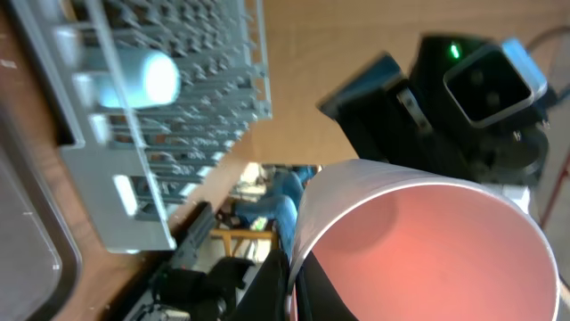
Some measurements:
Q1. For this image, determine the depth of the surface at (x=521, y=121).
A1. Roughly 199 mm.

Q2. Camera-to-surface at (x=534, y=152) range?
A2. Roughly 246 mm.

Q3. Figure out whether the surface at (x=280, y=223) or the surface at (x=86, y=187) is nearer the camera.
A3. The surface at (x=86, y=187).

